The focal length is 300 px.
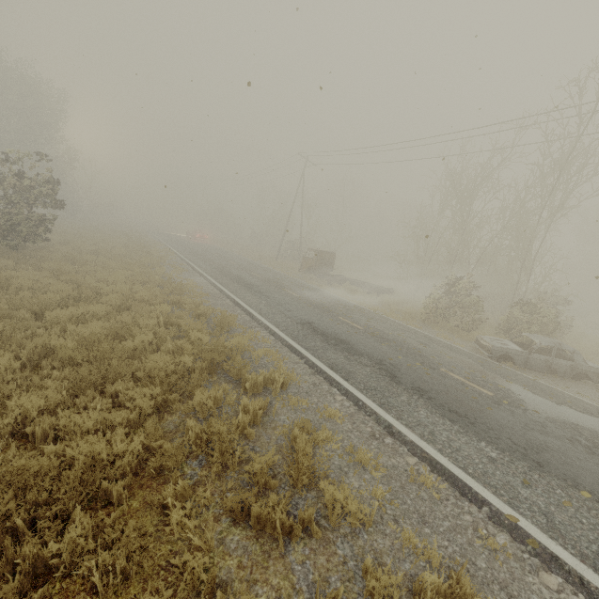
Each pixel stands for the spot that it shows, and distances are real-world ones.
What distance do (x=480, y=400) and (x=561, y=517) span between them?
10.8 feet

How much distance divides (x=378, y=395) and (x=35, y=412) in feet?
20.4

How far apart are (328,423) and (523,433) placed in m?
4.09

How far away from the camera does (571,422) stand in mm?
7087

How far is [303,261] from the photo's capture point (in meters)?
25.4

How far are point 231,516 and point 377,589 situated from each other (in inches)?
70.2

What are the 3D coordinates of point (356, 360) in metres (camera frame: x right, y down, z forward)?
(1.66, 1.76, 8.66)

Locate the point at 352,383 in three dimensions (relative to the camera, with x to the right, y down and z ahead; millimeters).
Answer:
(1287, 2038, 7324)

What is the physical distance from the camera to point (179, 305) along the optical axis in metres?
11.3

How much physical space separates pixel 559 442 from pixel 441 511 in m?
3.77

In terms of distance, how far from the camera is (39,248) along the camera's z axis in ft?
50.0

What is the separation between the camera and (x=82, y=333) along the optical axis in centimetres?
712

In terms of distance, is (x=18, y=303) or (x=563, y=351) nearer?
(x=18, y=303)

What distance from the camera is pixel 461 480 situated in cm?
474

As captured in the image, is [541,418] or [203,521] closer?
[203,521]

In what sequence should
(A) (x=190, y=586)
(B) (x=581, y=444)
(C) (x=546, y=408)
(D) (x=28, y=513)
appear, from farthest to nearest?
(C) (x=546, y=408)
(B) (x=581, y=444)
(D) (x=28, y=513)
(A) (x=190, y=586)

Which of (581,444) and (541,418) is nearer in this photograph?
(581,444)

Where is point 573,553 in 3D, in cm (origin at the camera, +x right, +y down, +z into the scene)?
(344, 319, 378)

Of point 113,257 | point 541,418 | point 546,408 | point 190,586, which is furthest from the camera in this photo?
point 113,257

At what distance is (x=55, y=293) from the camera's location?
912 centimetres

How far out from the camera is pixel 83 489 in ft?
11.8

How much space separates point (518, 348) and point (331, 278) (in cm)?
1386
